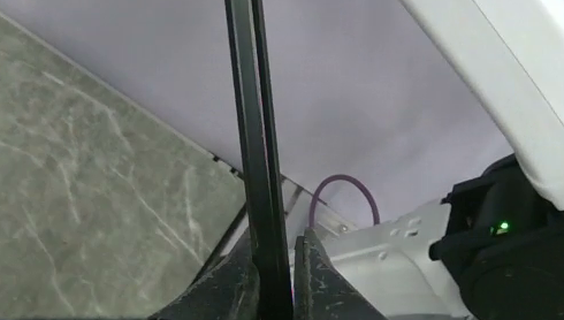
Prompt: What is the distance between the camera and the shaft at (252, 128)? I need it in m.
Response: 0.103m.

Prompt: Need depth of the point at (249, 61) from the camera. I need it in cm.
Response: 10.2cm.

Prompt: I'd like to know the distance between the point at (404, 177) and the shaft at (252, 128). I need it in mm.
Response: 577mm.

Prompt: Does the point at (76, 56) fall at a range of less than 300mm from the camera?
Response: No.

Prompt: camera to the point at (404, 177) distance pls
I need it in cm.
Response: 65.4cm.

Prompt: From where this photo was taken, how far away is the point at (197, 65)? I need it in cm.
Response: 65.9cm.

